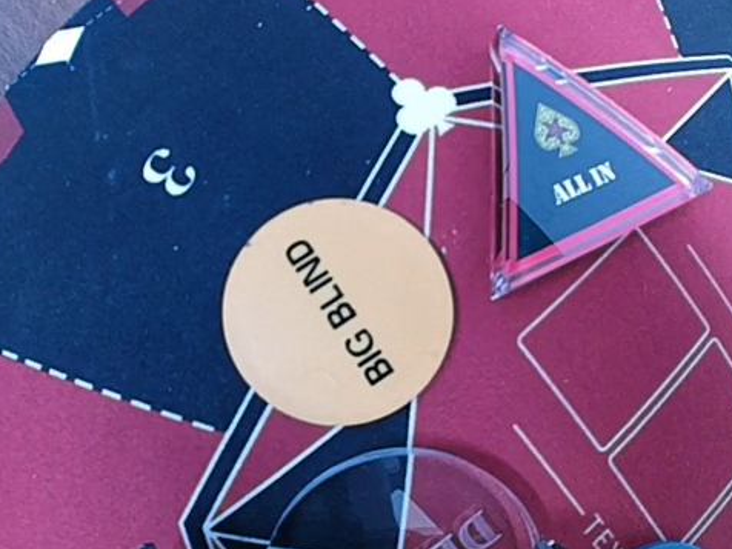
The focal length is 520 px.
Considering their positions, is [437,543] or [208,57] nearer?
[437,543]

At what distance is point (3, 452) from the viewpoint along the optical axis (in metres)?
0.10

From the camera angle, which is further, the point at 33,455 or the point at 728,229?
the point at 728,229

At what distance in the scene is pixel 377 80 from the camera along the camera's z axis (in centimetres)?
12.5

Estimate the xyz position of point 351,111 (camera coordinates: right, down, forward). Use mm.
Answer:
(-3, -40, 123)

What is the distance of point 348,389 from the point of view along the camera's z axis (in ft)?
0.35

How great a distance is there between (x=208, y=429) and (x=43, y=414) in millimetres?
42

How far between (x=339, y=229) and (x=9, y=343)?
8.5cm

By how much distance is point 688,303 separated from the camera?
0.12 meters

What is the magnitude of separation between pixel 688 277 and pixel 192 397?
0.12 m

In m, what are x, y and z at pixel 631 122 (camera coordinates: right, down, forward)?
(0.068, -0.039, 0.118)

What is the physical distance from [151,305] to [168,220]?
2.0 cm

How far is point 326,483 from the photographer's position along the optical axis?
0.10 meters

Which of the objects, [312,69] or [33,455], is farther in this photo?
[312,69]

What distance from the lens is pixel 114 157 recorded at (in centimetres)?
11.8

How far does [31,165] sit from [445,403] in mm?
120

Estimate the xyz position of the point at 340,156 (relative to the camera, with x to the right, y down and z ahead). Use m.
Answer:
(-0.006, -0.028, 0.120)

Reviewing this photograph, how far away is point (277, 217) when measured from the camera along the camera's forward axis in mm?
112

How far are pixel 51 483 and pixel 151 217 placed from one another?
68mm

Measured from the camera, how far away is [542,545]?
3.48 inches

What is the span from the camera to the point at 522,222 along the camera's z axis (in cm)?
11.5
